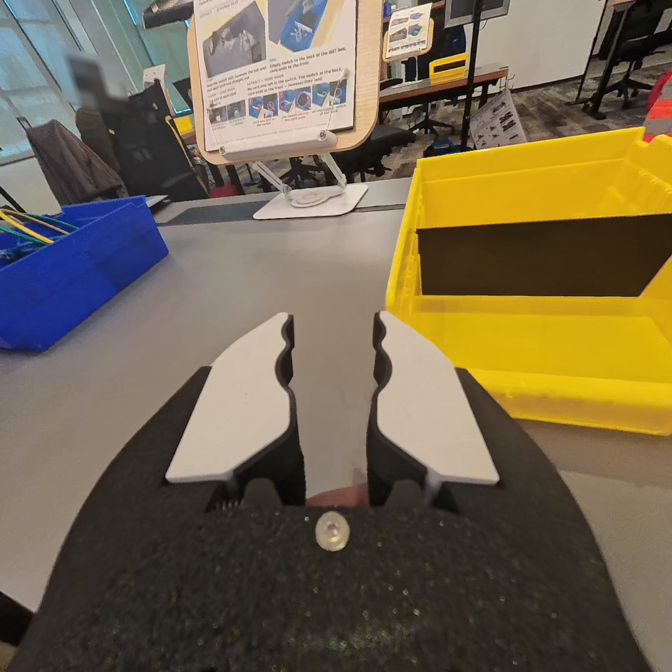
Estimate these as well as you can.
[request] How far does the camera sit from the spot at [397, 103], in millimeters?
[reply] 1952
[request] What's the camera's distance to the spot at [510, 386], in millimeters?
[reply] 157
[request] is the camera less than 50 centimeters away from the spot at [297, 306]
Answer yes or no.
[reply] Yes
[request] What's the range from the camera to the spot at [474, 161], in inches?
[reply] 12.6
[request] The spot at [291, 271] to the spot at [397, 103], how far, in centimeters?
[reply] 221.6
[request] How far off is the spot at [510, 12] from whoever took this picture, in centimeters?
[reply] 440.6
